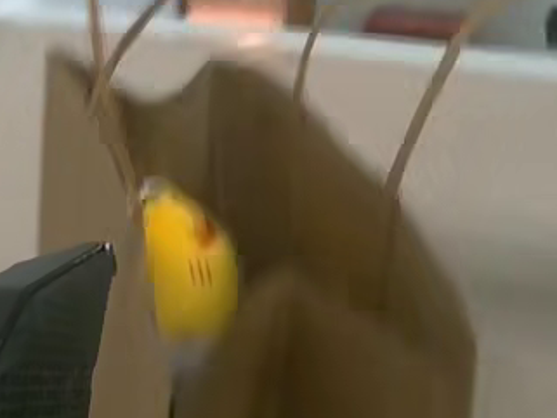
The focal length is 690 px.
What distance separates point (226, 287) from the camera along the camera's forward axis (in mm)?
252

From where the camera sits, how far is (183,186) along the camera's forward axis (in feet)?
0.932

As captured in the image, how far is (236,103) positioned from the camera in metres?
0.279

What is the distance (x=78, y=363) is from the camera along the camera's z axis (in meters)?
0.085

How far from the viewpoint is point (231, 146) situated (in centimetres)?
28.3

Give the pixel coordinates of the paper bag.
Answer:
(311, 403)
